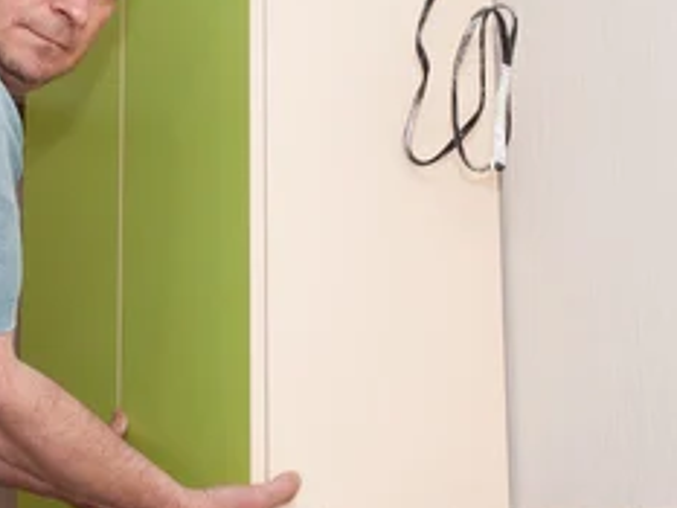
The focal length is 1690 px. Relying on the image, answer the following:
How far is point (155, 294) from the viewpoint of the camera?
2.51 metres

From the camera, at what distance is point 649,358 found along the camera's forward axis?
2154mm

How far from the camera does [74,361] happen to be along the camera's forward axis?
9.21 ft

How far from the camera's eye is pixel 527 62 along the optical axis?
95.1 inches

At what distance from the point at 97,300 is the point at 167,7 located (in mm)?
500

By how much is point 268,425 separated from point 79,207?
0.76 meters

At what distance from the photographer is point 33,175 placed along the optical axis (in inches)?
118

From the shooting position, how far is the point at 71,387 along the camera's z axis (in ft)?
9.24

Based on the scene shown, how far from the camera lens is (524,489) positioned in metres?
2.35

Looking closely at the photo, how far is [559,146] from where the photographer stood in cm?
234

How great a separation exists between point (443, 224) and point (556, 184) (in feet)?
0.55

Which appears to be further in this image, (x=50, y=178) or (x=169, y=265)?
(x=50, y=178)

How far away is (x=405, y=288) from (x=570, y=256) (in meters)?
0.23

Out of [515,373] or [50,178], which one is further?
[50,178]

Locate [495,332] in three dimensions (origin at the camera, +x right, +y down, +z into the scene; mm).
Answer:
(218, 109, 2389)

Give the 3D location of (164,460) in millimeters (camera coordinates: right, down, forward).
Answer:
(-252, 297, 2450)

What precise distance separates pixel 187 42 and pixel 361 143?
338mm

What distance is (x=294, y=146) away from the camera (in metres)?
2.27

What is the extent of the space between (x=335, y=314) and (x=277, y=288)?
9 centimetres

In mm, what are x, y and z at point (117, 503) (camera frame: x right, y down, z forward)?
(-260, 294, 1998)
